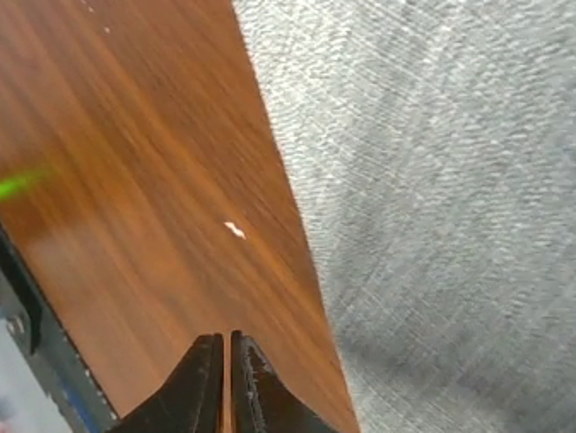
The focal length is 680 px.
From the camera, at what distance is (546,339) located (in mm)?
118

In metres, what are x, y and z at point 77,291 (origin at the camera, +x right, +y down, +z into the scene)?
(-0.109, 0.039, 0.339)

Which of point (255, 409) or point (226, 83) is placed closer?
point (255, 409)

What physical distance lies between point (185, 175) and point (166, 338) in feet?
0.295

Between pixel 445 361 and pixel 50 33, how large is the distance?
0.181 metres

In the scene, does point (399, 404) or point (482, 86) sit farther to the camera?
point (399, 404)

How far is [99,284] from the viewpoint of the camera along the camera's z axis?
0.306 m

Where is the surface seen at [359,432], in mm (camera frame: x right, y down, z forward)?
(19, 58, 179)

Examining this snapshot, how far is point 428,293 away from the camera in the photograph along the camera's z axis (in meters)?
0.136

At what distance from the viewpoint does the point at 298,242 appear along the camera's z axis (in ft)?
0.551

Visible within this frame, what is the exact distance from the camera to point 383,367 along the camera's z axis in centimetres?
15.6

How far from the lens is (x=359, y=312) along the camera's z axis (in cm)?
15.5

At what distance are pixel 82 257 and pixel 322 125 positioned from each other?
20.1cm

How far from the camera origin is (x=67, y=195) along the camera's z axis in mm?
293

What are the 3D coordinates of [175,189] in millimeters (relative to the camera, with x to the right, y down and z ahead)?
(-35, -8, 209)

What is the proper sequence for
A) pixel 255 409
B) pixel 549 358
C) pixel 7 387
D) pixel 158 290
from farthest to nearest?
pixel 7 387
pixel 158 290
pixel 549 358
pixel 255 409

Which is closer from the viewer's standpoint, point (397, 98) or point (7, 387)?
point (397, 98)

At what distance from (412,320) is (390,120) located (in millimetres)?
43

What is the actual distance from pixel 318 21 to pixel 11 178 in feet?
0.898

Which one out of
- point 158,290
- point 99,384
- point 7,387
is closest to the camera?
point 158,290

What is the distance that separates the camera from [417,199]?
5.06 inches

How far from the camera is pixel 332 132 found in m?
0.139

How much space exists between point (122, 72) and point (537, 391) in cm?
14.8
